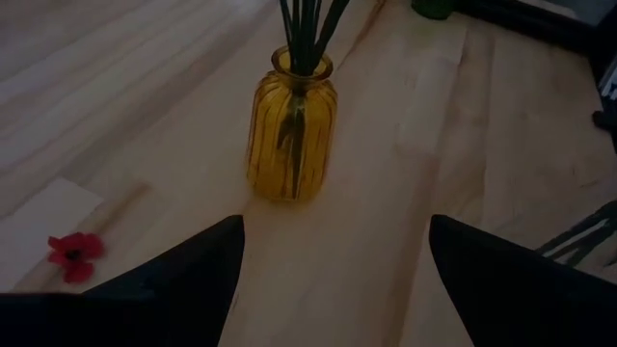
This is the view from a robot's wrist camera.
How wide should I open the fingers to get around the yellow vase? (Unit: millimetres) 57 mm
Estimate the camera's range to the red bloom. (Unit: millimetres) 205 mm
